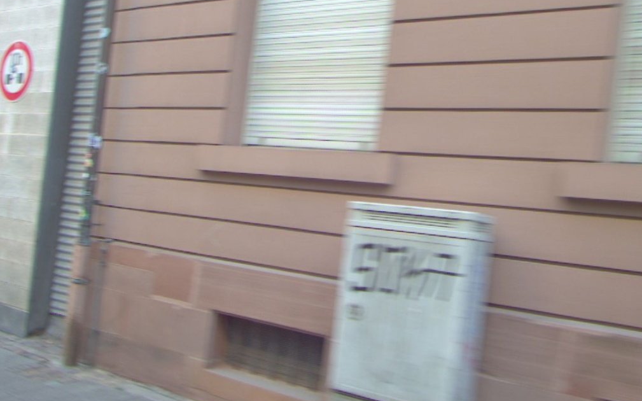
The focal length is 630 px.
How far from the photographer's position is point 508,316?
3.45 meters

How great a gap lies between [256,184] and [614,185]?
2426 millimetres

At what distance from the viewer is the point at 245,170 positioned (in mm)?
4563

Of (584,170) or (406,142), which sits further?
(406,142)

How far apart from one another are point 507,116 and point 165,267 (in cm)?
280

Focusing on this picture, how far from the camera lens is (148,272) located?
5.03 metres

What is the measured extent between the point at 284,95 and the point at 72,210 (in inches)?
103

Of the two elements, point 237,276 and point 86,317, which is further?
point 86,317

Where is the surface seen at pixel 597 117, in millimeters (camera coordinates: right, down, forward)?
(1472, -423, 3318)

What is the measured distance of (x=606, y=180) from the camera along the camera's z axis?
3.21 meters

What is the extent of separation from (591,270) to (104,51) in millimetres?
4123

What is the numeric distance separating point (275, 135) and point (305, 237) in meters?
0.91

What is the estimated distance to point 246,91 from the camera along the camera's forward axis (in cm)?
497

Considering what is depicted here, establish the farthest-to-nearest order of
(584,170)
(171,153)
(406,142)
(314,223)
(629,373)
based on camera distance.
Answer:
1. (171,153)
2. (314,223)
3. (406,142)
4. (584,170)
5. (629,373)

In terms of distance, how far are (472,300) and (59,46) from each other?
4.71 meters

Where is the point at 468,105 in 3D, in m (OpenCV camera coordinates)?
(0.88, -0.54, 3.74)

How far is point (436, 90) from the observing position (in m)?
3.87

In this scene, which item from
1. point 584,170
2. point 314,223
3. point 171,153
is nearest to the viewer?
point 584,170

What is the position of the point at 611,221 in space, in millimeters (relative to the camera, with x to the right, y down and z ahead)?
(1523, 107, 3226)

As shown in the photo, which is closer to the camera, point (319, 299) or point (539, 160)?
point (539, 160)

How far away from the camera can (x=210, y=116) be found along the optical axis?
192 inches

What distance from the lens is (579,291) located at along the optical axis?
3252 millimetres

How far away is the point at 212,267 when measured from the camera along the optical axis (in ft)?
15.3
